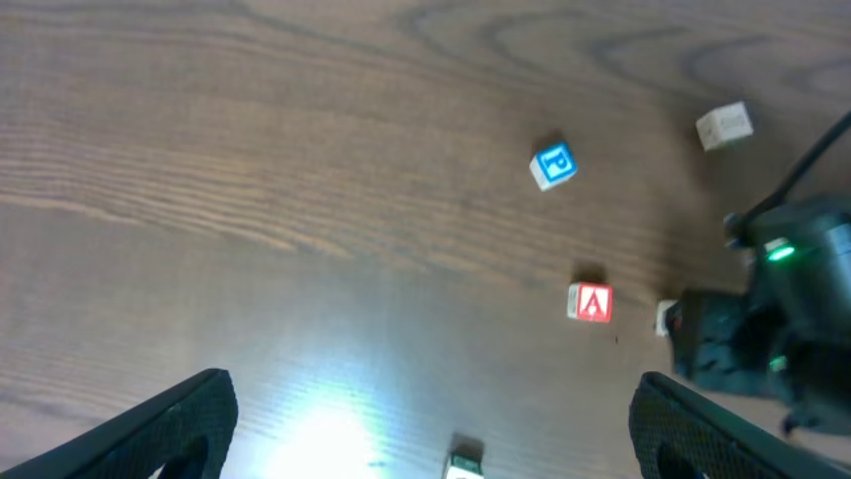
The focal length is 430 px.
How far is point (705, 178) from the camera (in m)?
0.41
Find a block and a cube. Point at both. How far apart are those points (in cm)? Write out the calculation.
Block: pixel (725, 127), depth: about 38.8 cm
Cube: pixel (589, 297), depth: about 37.6 cm
Gap across the image: about 20.0 cm
Depth gap = 38.8 - 37.6 = 1.2 cm
Distance = sqrt(gap across the image^2 + depth gap^2) = sqrt(20.0^2 + 1.2^2) = 20.0 cm
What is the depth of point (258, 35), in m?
0.45
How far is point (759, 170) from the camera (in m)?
0.41
